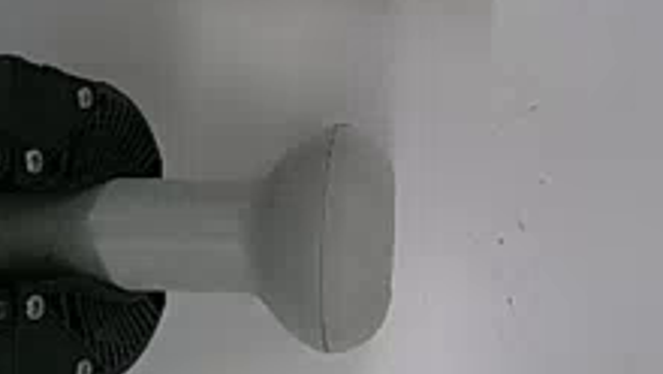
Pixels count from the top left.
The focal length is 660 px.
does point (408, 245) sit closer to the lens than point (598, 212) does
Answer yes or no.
yes
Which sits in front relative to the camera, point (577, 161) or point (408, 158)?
point (408, 158)
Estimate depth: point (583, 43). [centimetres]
30.2
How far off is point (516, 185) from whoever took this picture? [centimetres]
29.3
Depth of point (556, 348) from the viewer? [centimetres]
31.4
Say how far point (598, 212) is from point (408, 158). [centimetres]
11.5
